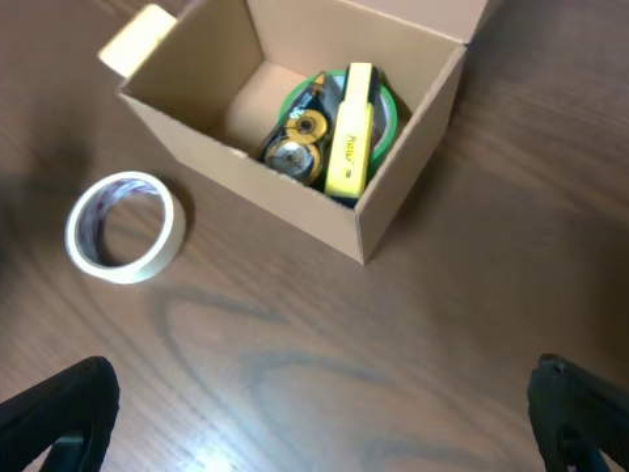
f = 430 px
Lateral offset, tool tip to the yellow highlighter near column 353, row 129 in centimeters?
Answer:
2.2cm to the right
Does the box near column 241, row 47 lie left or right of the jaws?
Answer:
left
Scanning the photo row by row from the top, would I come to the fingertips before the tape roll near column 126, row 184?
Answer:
no
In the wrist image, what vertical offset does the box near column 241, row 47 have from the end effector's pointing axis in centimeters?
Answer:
6.6cm up
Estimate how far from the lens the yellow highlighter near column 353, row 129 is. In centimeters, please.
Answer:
about 28.9cm
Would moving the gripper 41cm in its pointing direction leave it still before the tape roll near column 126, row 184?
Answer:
no
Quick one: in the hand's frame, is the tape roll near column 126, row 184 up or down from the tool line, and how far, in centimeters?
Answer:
3.9cm down
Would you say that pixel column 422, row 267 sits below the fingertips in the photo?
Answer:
no
